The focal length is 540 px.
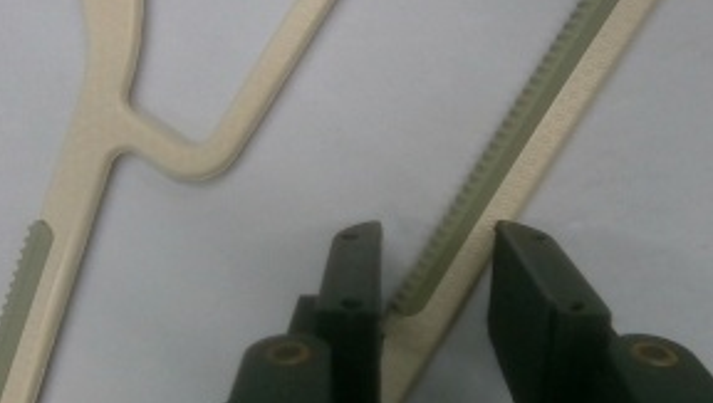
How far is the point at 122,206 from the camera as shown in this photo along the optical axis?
11.8 cm

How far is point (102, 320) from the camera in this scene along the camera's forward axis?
0.118 metres

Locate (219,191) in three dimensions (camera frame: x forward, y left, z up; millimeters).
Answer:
(115, 29, 2)

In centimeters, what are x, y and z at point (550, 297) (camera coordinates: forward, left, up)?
(6.8, -2.5, -1.2)

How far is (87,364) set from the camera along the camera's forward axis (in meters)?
0.118

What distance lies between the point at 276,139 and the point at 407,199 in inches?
1.18

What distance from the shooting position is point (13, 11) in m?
0.122

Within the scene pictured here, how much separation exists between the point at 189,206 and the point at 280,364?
0.200ft

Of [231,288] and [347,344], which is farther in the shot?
[231,288]

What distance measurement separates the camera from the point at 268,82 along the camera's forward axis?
4.50 inches

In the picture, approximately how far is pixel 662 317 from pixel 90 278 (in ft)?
0.391

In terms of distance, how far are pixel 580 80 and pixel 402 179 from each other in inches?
1.60

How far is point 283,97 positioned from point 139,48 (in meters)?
0.033

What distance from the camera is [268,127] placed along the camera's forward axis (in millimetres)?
114

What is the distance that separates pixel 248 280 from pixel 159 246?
21mm

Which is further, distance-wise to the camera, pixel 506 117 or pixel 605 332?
pixel 506 117

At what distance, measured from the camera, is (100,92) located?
0.119 m

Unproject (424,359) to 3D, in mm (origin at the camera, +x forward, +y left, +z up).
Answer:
(108, -14, -33)

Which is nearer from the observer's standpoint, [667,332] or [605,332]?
[605,332]

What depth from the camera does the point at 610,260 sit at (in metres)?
0.104

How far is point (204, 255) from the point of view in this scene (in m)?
0.115
